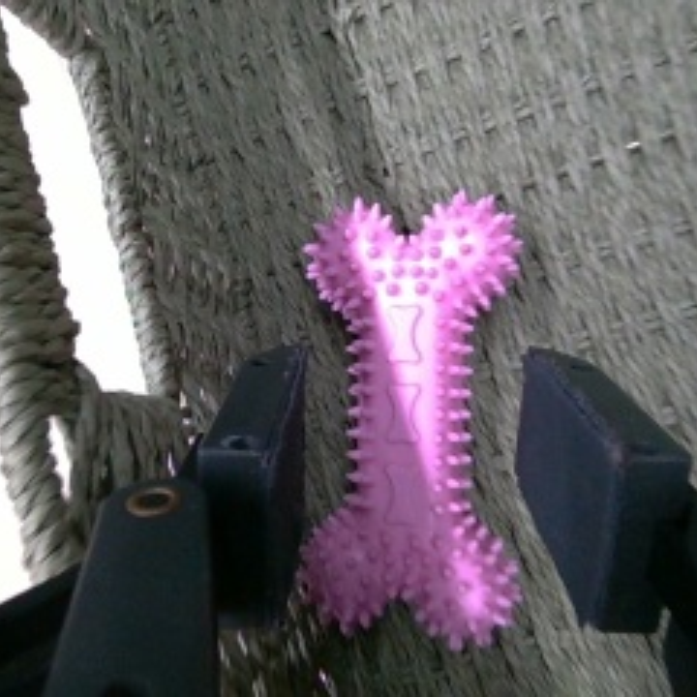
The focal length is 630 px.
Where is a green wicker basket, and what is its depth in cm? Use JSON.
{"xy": [681, 175], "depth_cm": 18.2}
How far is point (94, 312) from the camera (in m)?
0.220
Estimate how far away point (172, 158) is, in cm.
18.5
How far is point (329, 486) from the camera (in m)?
0.193
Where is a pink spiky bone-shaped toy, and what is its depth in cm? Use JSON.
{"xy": [408, 437], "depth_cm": 16.2}
